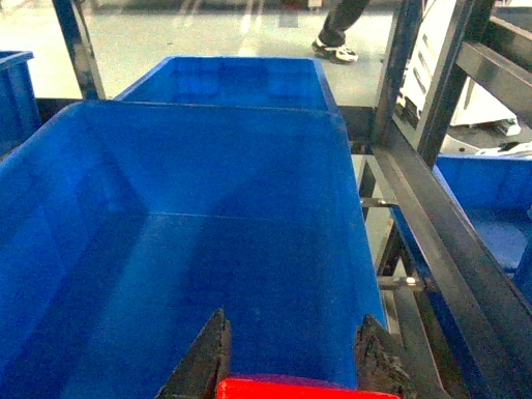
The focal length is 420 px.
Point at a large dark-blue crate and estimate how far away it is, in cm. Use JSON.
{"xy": [234, 81], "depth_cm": 90.1}
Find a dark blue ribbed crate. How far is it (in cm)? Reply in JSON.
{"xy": [510, 189], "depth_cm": 115.2}
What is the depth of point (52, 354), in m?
0.41
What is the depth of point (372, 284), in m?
0.26
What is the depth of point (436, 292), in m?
0.55
